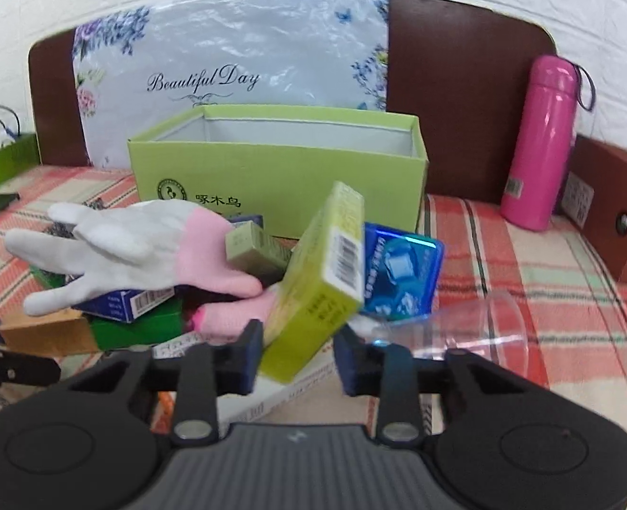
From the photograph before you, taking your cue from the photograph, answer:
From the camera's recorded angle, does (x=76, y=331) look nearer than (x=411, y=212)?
Yes

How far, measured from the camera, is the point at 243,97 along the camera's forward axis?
41.9cm

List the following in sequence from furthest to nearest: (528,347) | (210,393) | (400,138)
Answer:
(400,138)
(528,347)
(210,393)

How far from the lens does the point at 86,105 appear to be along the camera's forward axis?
461 mm

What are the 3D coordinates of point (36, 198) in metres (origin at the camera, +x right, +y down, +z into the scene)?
(-0.412, -0.081, 0.405)

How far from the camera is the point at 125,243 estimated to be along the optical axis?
0.18 m

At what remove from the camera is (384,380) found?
0.08m

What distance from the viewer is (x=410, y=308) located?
21.1 cm

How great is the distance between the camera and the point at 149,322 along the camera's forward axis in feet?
0.64

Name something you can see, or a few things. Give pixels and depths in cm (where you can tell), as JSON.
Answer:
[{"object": "clear plastic cup", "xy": [476, 324]}, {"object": "brown box", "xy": [619, 215]}, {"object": "pink flask", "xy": [543, 143], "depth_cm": 31.0}, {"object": "yellow-green carton", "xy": [319, 286]}, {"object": "blue packet", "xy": [400, 277], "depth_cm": 21.3}]

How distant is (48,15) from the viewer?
399 millimetres

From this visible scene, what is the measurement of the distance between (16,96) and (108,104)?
1.088ft

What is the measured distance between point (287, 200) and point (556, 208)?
0.38m

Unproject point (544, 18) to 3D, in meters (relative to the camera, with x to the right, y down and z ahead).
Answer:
(0.297, -0.290, 0.298)

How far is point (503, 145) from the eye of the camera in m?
0.38

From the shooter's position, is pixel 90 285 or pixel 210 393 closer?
pixel 210 393

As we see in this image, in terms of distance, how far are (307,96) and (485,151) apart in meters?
0.23

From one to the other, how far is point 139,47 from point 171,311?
0.42 meters
